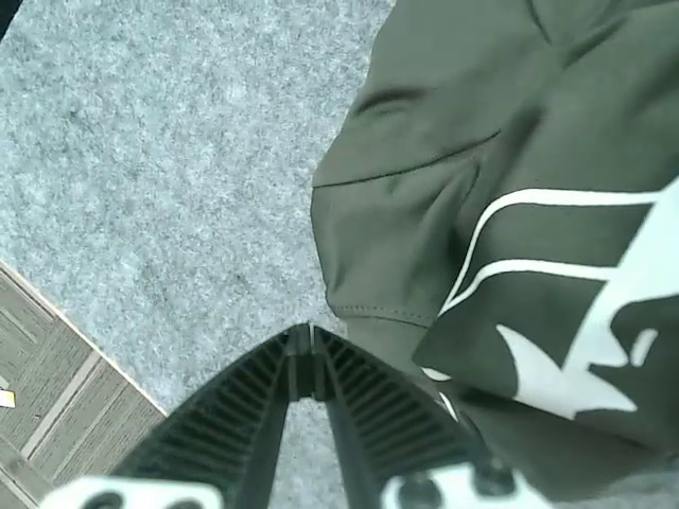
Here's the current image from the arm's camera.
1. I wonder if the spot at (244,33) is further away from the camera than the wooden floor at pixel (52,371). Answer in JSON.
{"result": false}
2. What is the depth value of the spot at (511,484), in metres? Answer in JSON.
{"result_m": 0.075}
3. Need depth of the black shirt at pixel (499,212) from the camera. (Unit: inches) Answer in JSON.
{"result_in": 4.9}
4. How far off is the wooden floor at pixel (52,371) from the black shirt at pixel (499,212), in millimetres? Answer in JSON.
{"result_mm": 1198}
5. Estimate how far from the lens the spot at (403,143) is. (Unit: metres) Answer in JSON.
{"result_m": 0.180}
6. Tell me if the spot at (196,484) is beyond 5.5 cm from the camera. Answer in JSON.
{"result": true}
